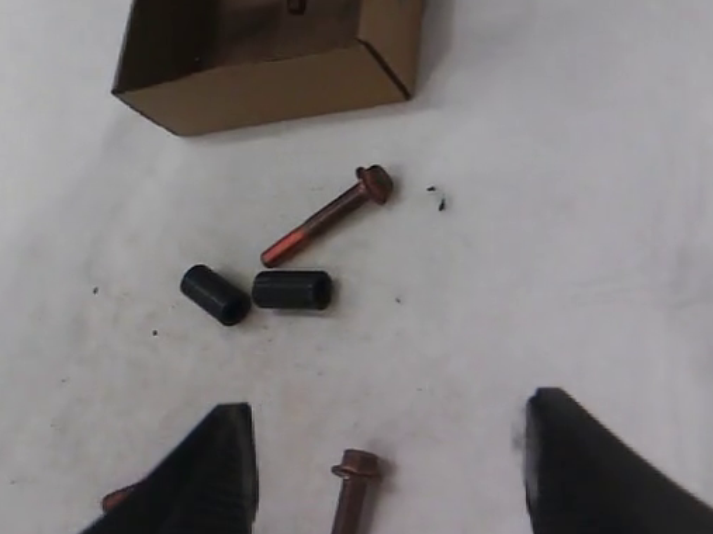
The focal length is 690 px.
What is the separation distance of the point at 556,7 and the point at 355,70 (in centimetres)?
9.2

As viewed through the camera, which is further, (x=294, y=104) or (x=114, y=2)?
(x=114, y=2)

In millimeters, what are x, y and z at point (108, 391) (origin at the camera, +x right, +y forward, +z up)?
(-124, 356, -62)

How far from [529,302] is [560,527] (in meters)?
0.176

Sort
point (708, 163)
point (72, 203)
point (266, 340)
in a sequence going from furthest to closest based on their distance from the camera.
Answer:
point (72, 203) > point (266, 340) > point (708, 163)

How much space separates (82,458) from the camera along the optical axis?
351 mm

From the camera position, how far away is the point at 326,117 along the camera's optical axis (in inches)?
13.36

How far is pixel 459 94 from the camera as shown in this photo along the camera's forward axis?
307 mm

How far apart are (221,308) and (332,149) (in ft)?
0.301

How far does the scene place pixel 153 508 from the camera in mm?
86

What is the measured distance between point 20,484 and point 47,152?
195mm

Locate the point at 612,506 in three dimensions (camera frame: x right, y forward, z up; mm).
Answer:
(30, 81, -28)

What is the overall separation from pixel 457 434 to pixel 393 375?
3.6 centimetres

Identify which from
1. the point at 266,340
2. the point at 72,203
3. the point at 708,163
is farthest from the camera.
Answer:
the point at 72,203

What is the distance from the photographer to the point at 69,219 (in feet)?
1.333

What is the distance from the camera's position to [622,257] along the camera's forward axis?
25.6 cm

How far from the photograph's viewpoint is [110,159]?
40.4 centimetres

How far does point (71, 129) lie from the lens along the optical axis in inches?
16.94

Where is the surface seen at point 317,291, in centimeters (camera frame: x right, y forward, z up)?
(-1.7, 30.3, -1.1)

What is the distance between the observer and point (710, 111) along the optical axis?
254 millimetres

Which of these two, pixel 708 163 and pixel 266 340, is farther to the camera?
pixel 266 340

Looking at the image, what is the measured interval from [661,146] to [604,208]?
1.24 inches

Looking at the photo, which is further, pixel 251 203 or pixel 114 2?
pixel 114 2
